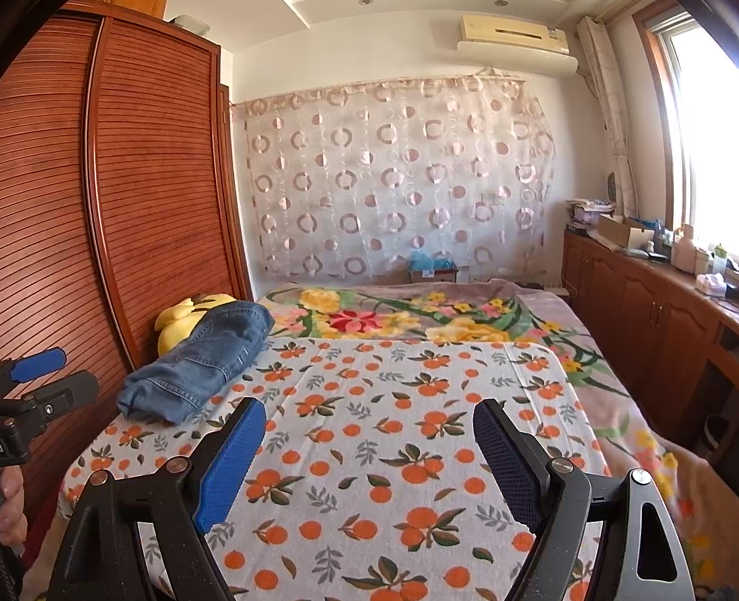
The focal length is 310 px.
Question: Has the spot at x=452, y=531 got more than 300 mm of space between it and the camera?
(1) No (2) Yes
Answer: (1)

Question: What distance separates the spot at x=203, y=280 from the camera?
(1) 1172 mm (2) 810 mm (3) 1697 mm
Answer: (1)

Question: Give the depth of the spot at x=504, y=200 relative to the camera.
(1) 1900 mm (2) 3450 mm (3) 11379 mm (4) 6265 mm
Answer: (1)

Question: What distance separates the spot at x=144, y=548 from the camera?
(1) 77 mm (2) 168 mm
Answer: (2)

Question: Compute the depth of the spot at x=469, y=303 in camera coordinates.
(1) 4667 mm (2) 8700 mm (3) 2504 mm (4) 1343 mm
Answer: (4)

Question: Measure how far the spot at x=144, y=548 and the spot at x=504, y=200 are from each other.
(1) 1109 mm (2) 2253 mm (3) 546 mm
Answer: (2)

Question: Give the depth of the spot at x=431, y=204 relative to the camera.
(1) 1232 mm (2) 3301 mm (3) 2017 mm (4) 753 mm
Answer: (3)

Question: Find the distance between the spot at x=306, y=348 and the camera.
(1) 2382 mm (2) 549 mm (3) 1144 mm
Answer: (2)

